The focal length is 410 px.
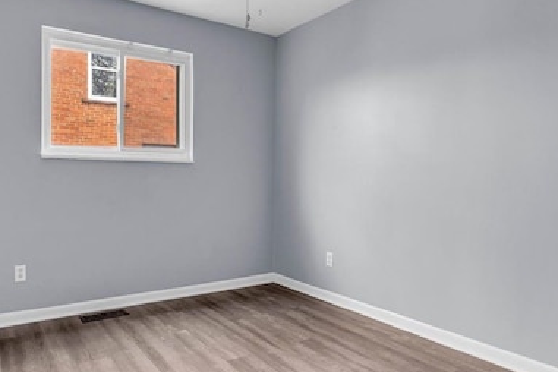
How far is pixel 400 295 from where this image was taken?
320 cm

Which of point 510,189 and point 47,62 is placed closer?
point 510,189

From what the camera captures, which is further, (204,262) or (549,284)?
(204,262)

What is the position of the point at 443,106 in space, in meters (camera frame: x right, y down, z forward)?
(1.15, -0.56, 2.91)

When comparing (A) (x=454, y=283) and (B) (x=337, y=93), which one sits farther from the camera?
(B) (x=337, y=93)

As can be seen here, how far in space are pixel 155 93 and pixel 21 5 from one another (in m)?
1.23

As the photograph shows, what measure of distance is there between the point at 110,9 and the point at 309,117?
6.67ft

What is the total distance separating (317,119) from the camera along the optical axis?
3986 millimetres

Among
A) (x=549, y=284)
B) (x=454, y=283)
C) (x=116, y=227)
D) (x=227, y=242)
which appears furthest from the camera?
(x=227, y=242)

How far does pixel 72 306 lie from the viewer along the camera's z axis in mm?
3305

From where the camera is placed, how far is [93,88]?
3.48 meters

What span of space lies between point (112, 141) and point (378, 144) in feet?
7.52

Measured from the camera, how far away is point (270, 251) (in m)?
4.54

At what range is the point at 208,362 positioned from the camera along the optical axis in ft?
8.37

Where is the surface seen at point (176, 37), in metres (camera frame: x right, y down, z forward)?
(-0.98, -1.41, 3.86)

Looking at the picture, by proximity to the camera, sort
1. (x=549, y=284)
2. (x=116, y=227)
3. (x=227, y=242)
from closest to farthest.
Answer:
(x=549, y=284) < (x=116, y=227) < (x=227, y=242)

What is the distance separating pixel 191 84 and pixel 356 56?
5.19ft

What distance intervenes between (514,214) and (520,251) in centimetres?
22

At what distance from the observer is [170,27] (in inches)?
150

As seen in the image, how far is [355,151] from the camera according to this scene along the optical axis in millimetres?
3577

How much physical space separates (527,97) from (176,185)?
9.42 ft

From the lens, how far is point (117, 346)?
8.99 feet

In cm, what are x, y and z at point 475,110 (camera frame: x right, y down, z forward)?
(129, -50, 273)
